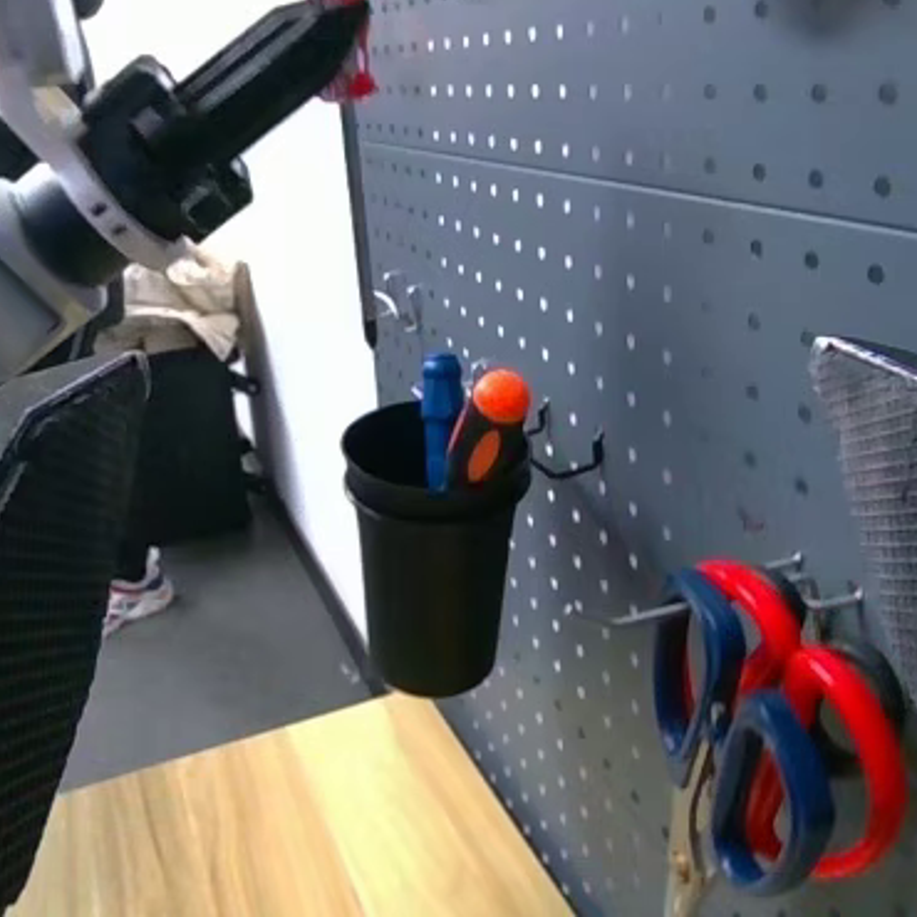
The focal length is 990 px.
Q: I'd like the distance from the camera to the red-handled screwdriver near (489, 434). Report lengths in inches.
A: 14.6 inches
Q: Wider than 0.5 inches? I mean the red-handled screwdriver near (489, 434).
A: yes
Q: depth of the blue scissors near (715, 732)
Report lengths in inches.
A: 11.6 inches
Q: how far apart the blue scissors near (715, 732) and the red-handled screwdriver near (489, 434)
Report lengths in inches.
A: 5.0 inches
